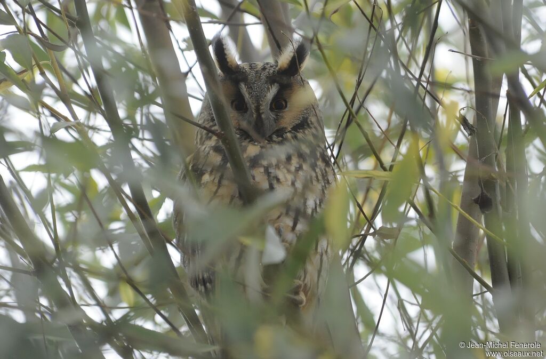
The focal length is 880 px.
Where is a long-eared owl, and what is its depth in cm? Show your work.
Location: (267, 157)
Opposite edges: (261, 63), (302, 312)
Span in the image = sqrt((302 - 261)^2 + (312 - 63)^2) = 252 px
Real span ≈ 26.0 cm
Depth = focal length * real span / span in the image = 880 * 26.0 / 252 = 90.8 cm
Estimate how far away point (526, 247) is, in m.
0.657
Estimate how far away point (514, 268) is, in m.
0.784
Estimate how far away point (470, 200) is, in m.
0.817
